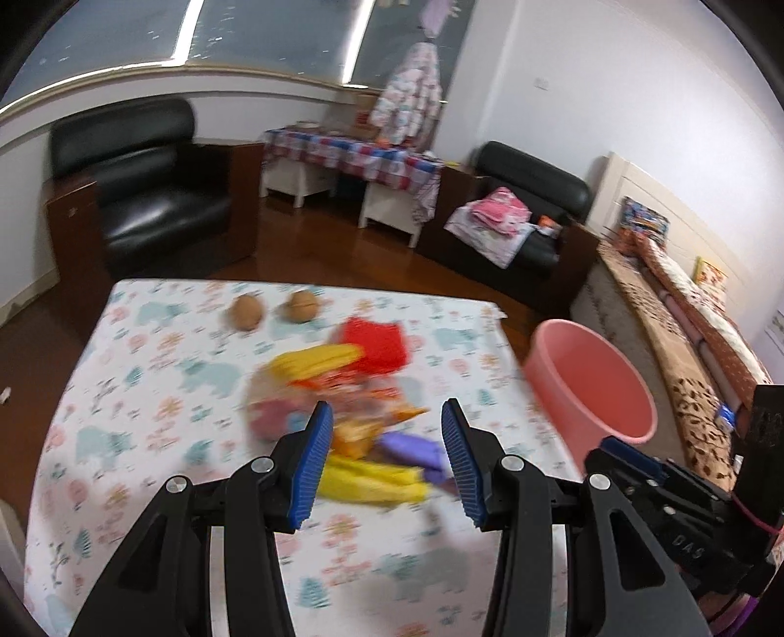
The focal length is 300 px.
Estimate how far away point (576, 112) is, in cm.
135.3
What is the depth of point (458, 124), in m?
1.697
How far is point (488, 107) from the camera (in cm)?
157.4
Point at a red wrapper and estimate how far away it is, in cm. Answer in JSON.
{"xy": [374, 343], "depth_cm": 27.2}
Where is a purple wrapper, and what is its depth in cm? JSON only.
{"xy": [411, 449], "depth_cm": 20.4}
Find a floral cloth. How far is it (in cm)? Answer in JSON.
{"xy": [146, 392], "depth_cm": 19.9}
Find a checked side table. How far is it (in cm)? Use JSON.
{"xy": [353, 157], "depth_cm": 153.3}
